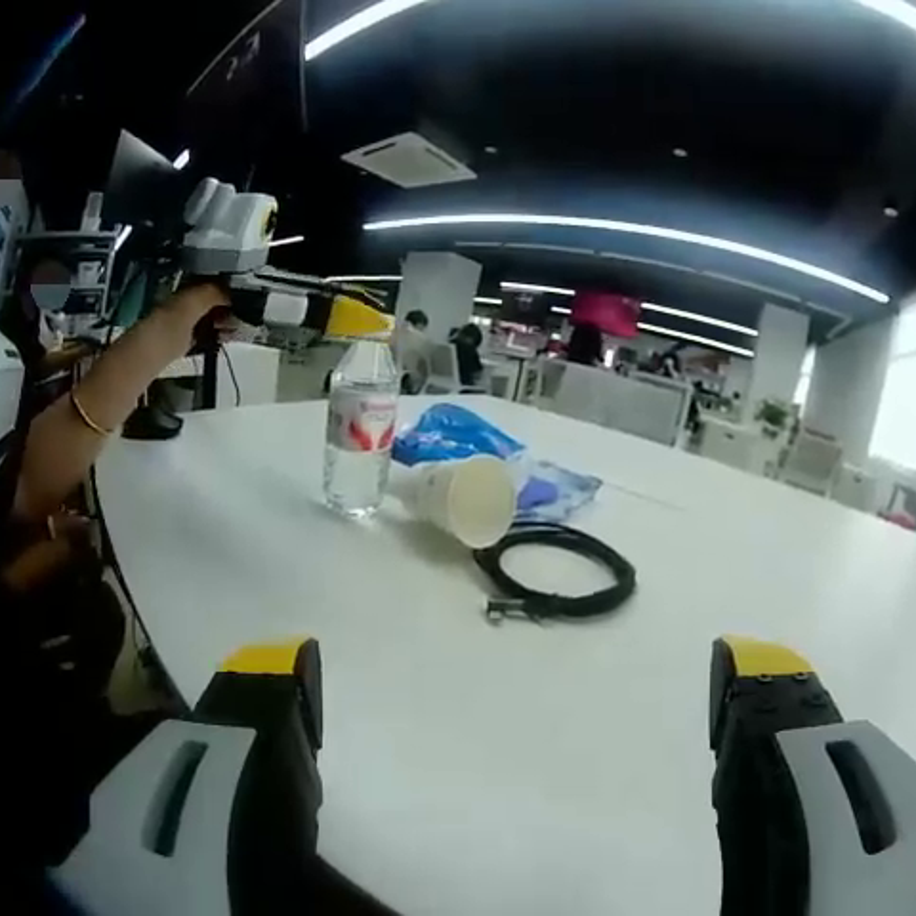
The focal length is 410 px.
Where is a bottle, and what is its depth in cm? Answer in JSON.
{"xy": [363, 401], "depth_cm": 32.3}
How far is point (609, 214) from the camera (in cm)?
366.7
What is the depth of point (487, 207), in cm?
409.7
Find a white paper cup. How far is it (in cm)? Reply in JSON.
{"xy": [464, 497], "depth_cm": 30.9}
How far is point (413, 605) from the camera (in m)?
0.26
